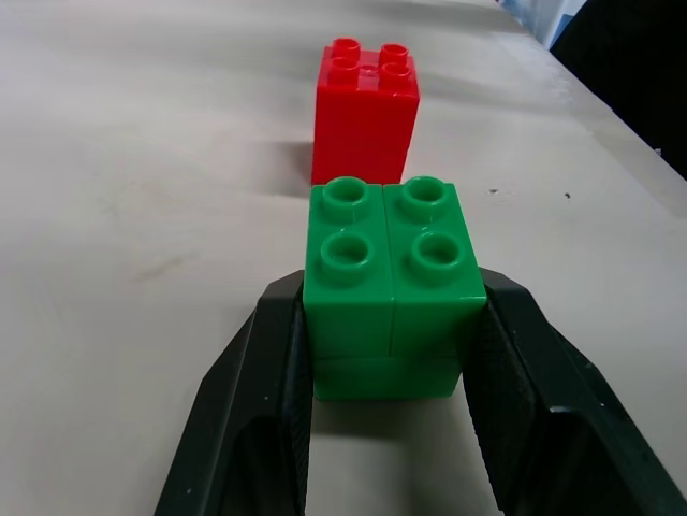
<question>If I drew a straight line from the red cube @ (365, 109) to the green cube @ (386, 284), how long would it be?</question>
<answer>2.7 in</answer>
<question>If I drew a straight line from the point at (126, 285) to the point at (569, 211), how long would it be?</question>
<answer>5.7 in</answer>
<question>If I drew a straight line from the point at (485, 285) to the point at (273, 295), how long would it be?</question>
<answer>1.6 in</answer>
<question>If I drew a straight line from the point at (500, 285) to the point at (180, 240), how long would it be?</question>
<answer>3.4 in</answer>
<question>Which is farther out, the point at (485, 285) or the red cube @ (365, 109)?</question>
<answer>the red cube @ (365, 109)</answer>
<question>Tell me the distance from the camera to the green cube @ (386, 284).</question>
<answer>3.0 in</answer>
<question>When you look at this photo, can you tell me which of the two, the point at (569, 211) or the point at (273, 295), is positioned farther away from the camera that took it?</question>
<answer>the point at (569, 211)</answer>
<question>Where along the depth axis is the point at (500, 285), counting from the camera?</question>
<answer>3.1 in</answer>
